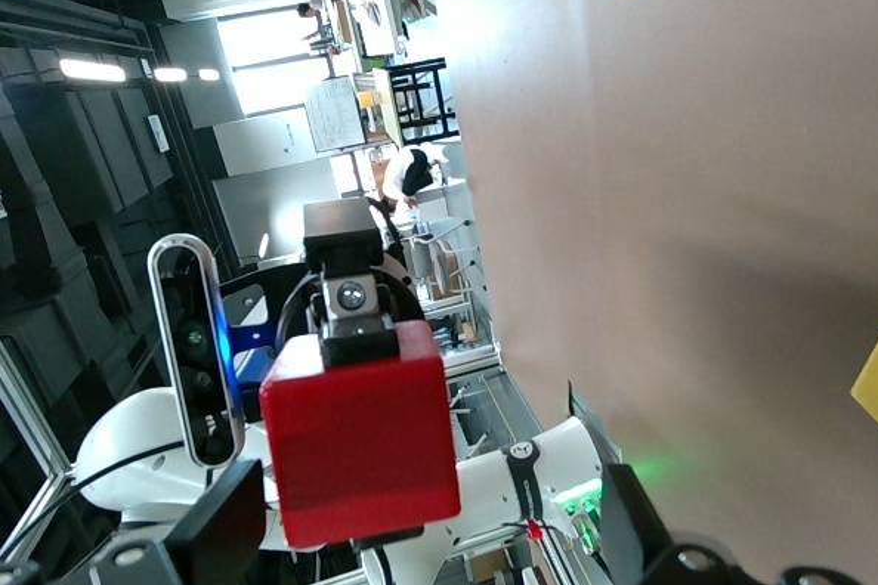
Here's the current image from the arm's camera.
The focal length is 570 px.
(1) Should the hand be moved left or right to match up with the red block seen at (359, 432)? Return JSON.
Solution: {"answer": "left"}
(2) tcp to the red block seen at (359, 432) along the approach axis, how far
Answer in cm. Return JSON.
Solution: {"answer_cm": 0.6}
